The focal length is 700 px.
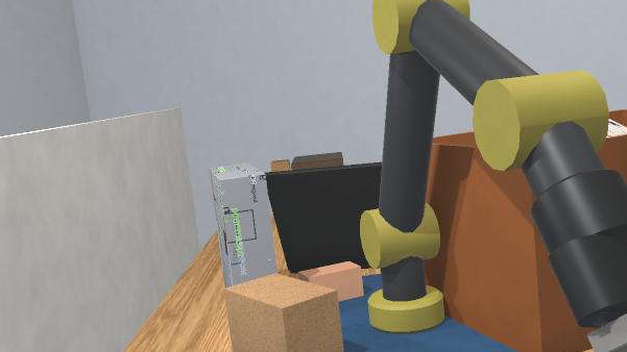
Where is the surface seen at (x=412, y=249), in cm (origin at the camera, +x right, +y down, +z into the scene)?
(11.9, 8.8, 84.1)

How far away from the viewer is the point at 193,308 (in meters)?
1.043

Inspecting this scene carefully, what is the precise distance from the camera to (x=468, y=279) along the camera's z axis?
0.824m

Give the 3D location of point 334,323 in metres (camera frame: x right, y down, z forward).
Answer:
(0.023, 0.160, 0.761)

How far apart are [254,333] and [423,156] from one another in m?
0.272

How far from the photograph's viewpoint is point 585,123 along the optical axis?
0.527m

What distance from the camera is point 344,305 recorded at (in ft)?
3.200

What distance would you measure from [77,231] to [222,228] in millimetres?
215

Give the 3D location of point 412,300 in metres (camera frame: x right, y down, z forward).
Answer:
(0.121, 0.152, 0.854)

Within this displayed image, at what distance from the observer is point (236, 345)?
817 mm

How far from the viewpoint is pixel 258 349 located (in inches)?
30.53

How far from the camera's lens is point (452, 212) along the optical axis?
2.746 feet

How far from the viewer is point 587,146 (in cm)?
51.3

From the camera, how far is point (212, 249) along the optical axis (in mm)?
1430

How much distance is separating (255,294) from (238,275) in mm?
122
